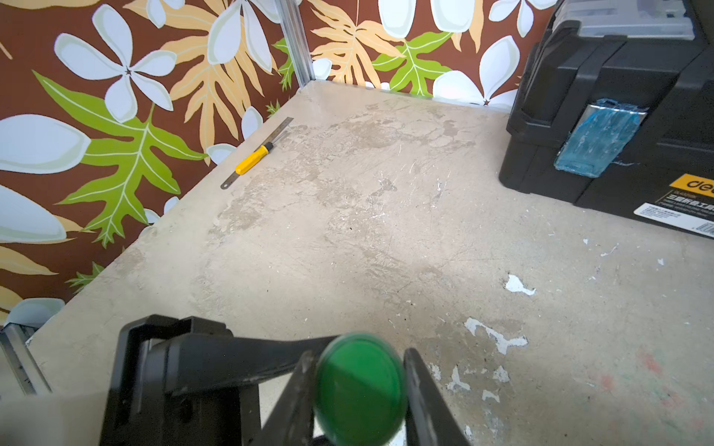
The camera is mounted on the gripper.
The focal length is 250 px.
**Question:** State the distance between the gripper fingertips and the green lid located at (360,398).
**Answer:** 0.014 m

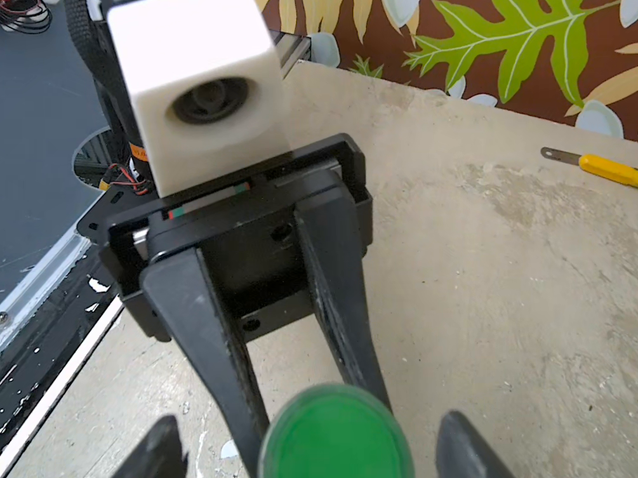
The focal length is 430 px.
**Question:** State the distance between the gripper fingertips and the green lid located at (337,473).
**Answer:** 0.009 m

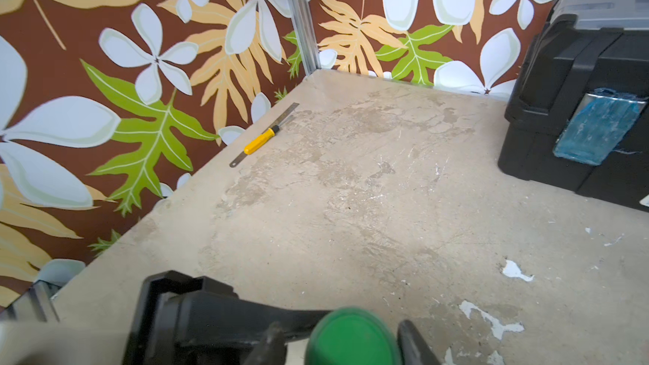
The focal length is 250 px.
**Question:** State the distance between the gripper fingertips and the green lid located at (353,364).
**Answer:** 0.013 m

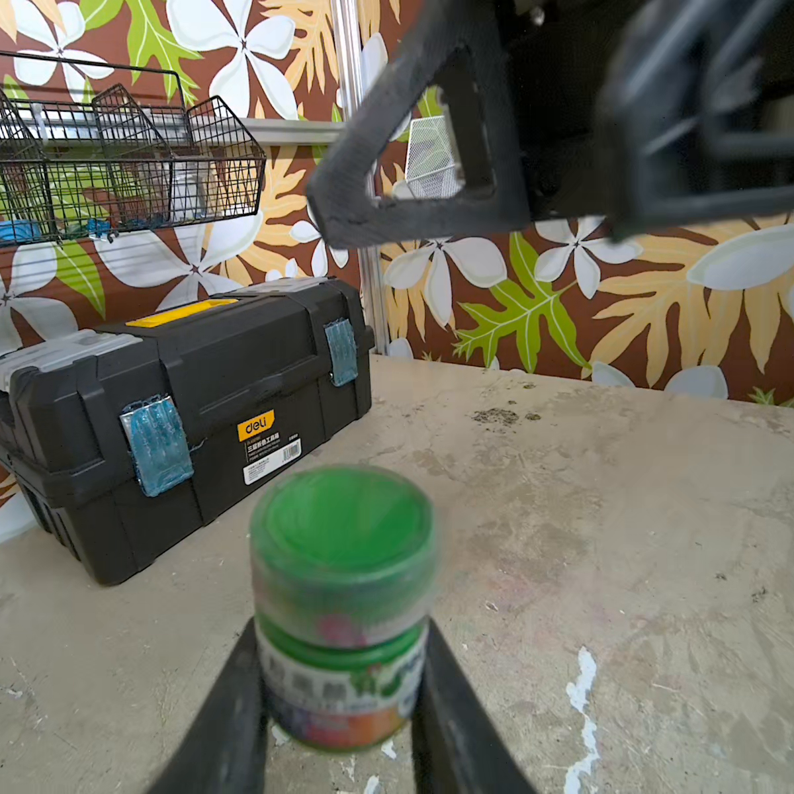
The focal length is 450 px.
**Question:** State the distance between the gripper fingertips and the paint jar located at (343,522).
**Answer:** 0.037 m

